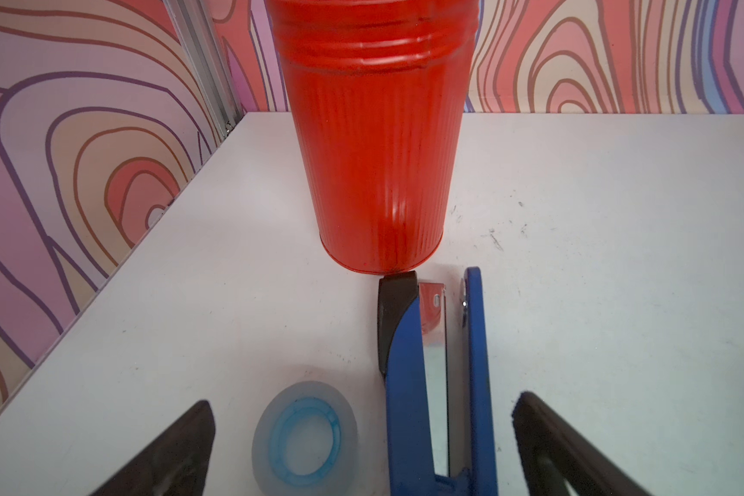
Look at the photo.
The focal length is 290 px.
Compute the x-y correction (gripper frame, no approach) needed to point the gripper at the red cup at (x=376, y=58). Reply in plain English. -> In the gripper's frame, pointing the fingers straight at the red cup at (x=376, y=58) calls for a shift of 0.4 inches right and 4.0 inches up.
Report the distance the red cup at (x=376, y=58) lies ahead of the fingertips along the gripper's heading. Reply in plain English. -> The forward offset of the red cup at (x=376, y=58) from the gripper's fingertips along the approach axis is 3.0 inches.
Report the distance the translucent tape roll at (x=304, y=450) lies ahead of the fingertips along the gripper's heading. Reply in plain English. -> The forward offset of the translucent tape roll at (x=304, y=450) from the gripper's fingertips along the approach axis is 1.1 inches.
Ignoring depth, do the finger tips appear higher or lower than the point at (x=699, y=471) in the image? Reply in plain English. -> The finger tips are higher in the image.
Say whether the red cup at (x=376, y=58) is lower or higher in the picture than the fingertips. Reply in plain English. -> The red cup at (x=376, y=58) is higher in the picture.
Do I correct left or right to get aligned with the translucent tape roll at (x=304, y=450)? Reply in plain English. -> The lateral correction needed for the translucent tape roll at (x=304, y=450) is to the left.
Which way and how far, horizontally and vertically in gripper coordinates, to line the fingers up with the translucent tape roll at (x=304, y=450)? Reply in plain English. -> In the end effector's frame, pointing the fingers straight at the translucent tape roll at (x=304, y=450) calls for a shift of 1.0 inches left and 2.5 inches down.
